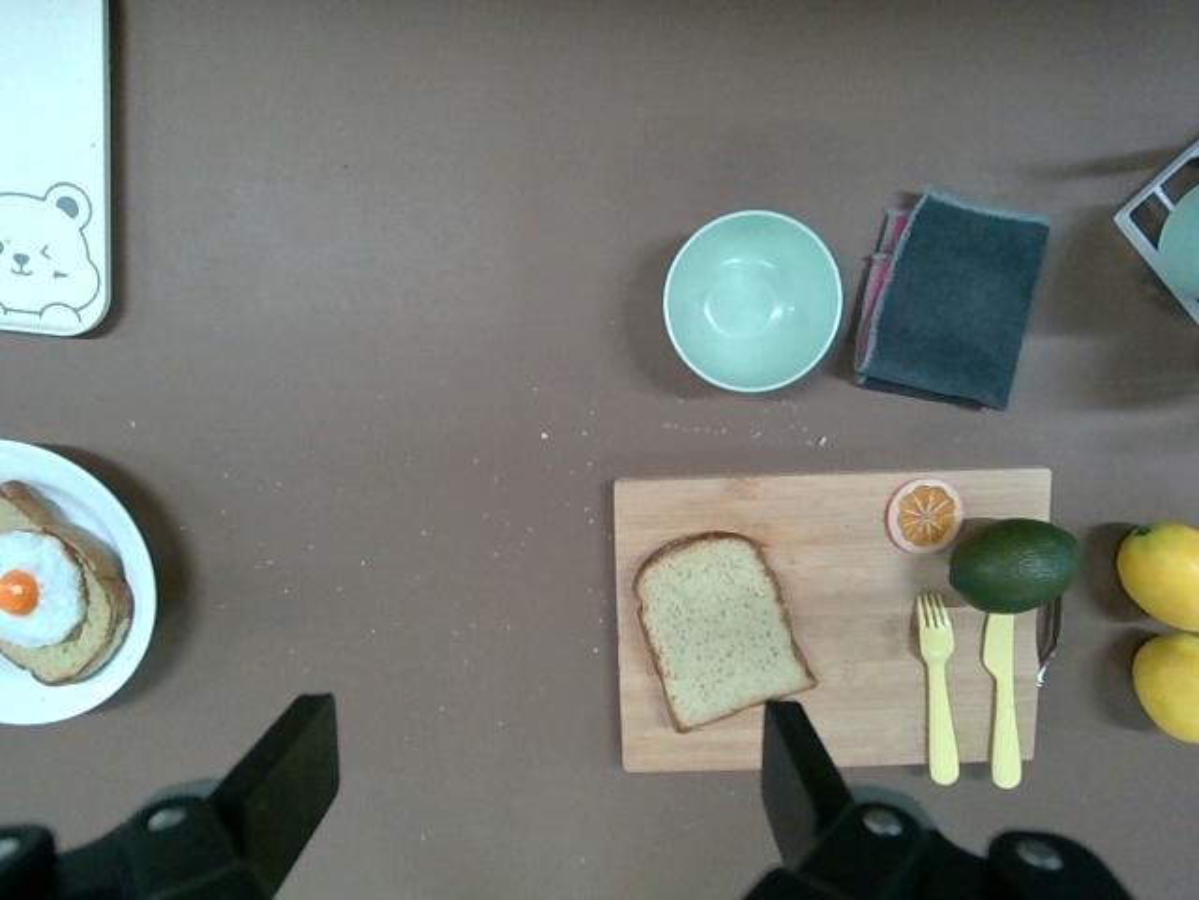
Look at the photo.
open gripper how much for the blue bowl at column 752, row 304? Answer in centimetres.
11.9 centimetres
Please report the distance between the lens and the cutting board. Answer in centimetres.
55.2 centimetres
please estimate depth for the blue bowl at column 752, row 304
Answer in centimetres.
52.5 centimetres
